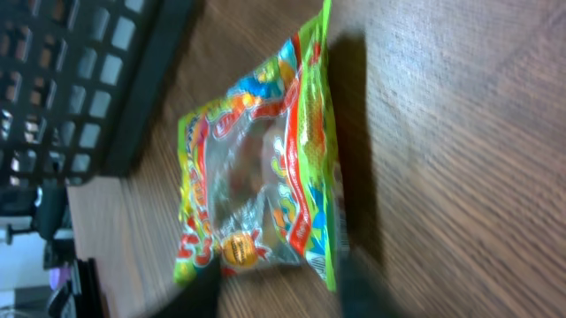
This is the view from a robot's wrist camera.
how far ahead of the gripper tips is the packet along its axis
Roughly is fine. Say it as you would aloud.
six centimetres
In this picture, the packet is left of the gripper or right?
left
